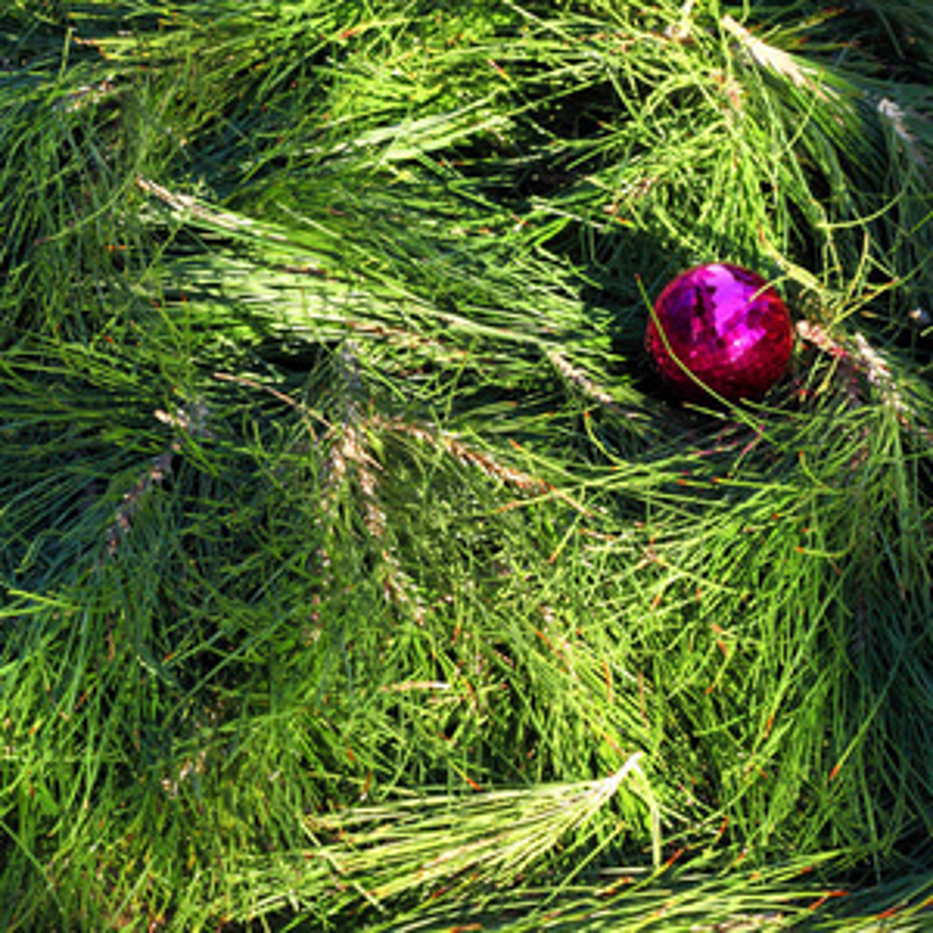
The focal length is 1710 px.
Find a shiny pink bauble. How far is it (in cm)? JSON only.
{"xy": [719, 334], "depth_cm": 70.8}
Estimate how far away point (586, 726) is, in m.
0.700
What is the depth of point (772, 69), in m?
0.777
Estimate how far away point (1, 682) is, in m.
0.680
